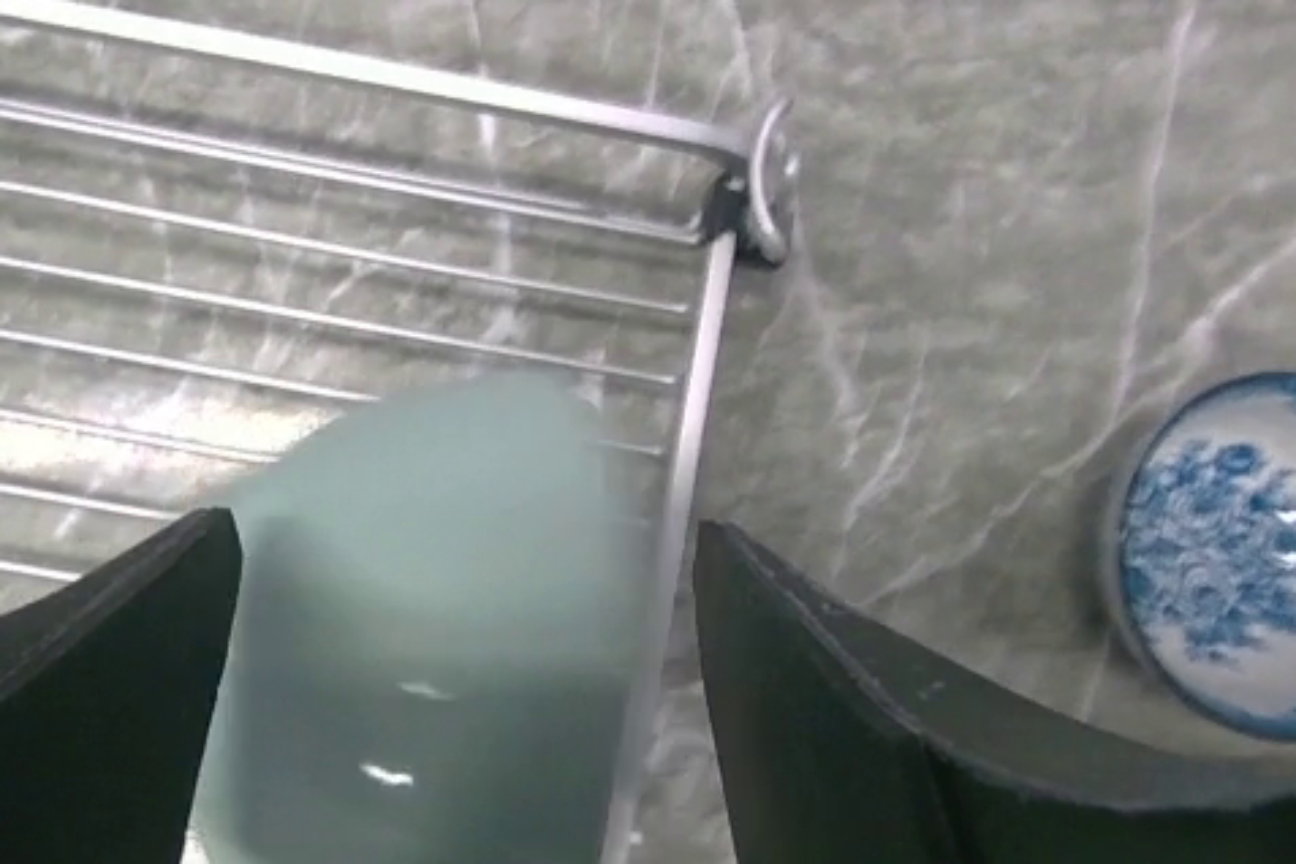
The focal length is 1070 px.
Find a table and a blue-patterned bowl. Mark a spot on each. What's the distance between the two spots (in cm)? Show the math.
Table: at (946, 82), depth ≈ 40.3 cm
Blue-patterned bowl: at (1251, 550), depth ≈ 38.4 cm
Difference in the image plane ≈ 20.4 cm
Depth difference = 40.3 − 38.4 = 1.9 cm
Straight-line distance = √(difference in the image plane² + depth difference²) = √(20.4² + 1.9²) = 20.5 cm
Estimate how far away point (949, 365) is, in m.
0.395
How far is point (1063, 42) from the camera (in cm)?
40.7
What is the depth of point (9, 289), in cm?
37.7
